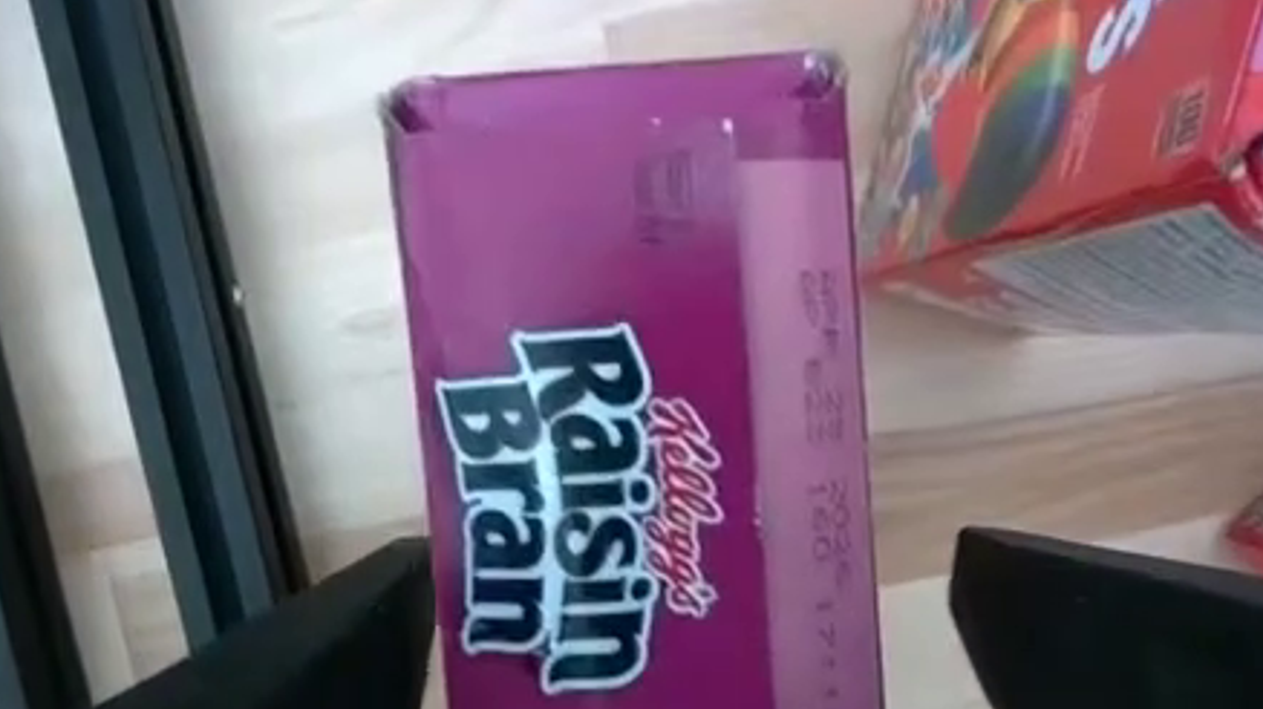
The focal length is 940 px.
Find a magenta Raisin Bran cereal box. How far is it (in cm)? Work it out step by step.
Location: (627, 214)
Edge pixels: (427, 489), (865, 458)
Apparent size = √((865 - 427)² + (489 - 458)²) = 439 px
True size ≈ 3.7 cm
Depth = focal length · true size / apparent size = 940 · 3.7 / 439 = 7.9 cm
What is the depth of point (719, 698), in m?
0.08
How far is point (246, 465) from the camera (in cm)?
18.7
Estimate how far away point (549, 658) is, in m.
0.08
